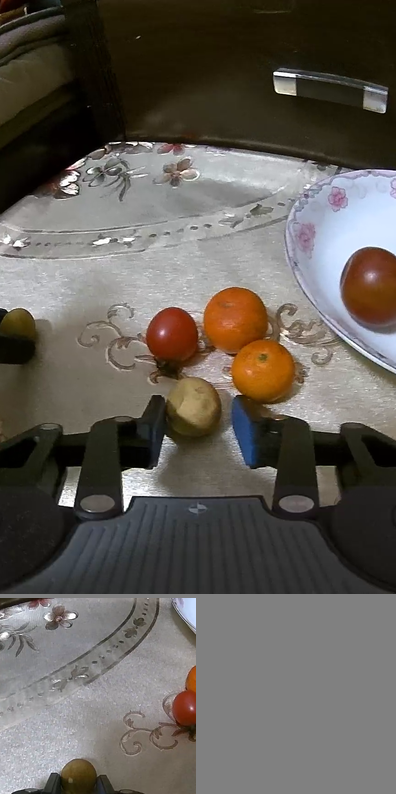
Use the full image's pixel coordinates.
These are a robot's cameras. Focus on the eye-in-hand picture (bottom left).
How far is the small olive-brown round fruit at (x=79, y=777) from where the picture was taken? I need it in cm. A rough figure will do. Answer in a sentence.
From the lens, the small olive-brown round fruit at (x=79, y=777) is about 14 centimetres away.
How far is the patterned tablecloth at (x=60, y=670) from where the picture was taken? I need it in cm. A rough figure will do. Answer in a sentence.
From the lens, the patterned tablecloth at (x=60, y=670) is about 23 centimetres away.
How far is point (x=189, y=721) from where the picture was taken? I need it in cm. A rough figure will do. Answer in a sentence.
From the lens, point (x=189, y=721) is about 18 centimetres away.
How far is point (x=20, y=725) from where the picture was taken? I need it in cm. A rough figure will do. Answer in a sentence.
From the lens, point (x=20, y=725) is about 19 centimetres away.
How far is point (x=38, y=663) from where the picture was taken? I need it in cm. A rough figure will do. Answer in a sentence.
From the lens, point (x=38, y=663) is about 23 centimetres away.
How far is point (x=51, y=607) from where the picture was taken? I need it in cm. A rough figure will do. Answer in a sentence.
From the lens, point (x=51, y=607) is about 28 centimetres away.
